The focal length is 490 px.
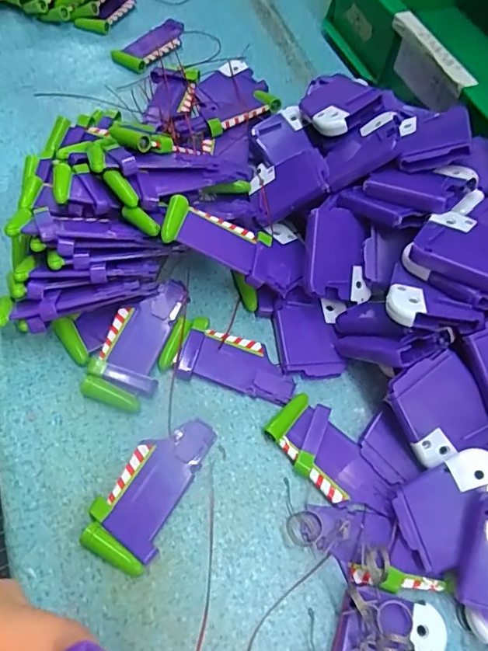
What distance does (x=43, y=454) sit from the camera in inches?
11.78

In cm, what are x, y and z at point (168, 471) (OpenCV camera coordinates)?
(-4.5, 8.6, 29.1)

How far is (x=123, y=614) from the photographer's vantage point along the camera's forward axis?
0.261 meters

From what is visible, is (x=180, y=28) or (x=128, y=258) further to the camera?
(x=180, y=28)

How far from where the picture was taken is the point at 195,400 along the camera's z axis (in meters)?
0.321

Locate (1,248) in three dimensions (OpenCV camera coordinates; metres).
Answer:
(-0.181, -0.058, 0.368)

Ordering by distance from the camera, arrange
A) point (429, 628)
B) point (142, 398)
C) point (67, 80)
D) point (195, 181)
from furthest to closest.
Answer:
point (67, 80)
point (195, 181)
point (142, 398)
point (429, 628)

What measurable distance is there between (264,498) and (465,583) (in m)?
0.113

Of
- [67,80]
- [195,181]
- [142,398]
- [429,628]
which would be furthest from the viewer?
[67,80]

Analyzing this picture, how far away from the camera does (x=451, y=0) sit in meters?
0.549

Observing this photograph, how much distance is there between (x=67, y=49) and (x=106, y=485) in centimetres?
43.1

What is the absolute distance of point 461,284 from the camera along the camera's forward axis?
0.280m

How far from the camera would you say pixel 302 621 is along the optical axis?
0.865ft

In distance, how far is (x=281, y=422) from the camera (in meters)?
0.305

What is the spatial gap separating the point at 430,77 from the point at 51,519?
427mm

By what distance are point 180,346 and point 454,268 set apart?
0.573 feet

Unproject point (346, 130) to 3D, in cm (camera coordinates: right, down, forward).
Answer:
(7.6, -14.4, 36.6)

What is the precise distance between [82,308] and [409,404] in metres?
0.210

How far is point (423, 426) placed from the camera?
283 mm

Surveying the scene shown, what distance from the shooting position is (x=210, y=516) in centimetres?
28.7

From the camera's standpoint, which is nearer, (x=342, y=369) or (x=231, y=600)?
(x=231, y=600)

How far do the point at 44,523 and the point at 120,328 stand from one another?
0.124 meters

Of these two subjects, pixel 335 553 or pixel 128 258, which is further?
pixel 128 258
